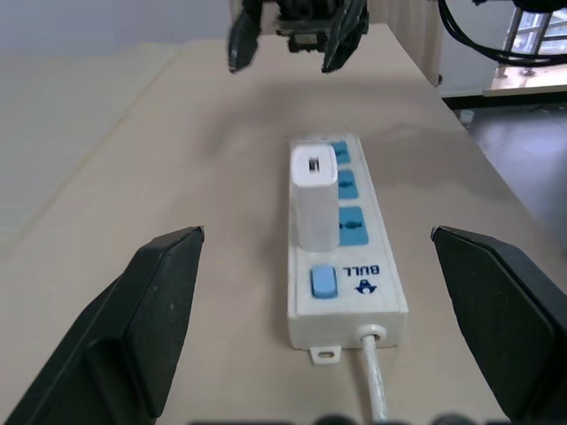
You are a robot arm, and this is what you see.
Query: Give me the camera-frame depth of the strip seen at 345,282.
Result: It's about 18.1 centimetres away.
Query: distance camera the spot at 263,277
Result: It's 23.3 centimetres away.
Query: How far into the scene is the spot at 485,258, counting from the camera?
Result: Roughly 7.7 centimetres from the viewpoint.
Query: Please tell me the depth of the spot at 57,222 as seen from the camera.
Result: Approximately 29.8 centimetres.
